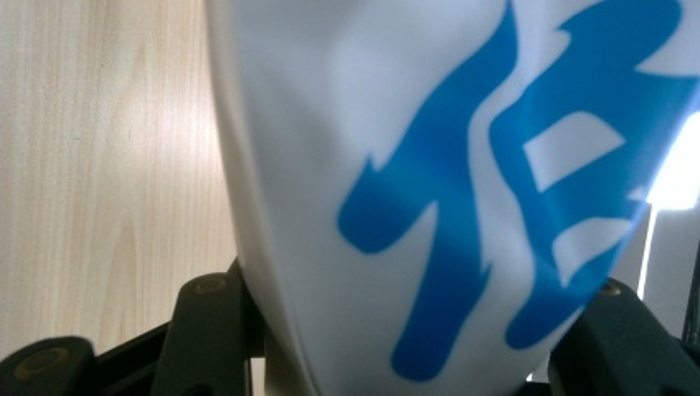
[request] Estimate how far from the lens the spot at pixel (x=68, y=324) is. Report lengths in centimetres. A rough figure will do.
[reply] Around 14 cm
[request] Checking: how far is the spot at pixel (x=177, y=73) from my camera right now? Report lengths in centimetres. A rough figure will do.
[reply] Around 19 cm
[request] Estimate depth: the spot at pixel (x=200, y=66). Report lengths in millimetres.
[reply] Around 211 mm
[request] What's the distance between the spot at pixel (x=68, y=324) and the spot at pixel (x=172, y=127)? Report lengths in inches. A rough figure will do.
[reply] Around 4 in
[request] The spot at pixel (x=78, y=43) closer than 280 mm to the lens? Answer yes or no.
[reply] Yes
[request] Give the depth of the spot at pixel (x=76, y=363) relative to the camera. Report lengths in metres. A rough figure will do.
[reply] Around 0.06 m
